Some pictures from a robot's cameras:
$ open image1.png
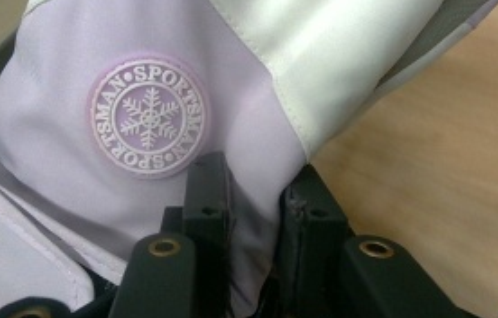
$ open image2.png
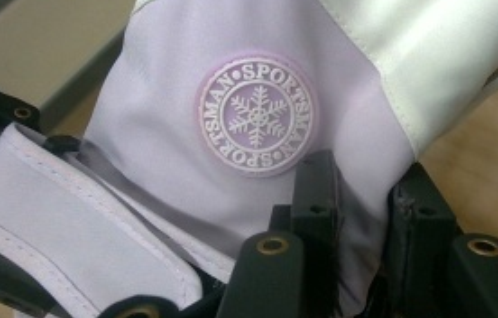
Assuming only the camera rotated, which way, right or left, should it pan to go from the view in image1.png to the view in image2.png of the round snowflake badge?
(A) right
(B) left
(B)
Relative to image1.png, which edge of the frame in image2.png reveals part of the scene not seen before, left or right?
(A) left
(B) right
(A)
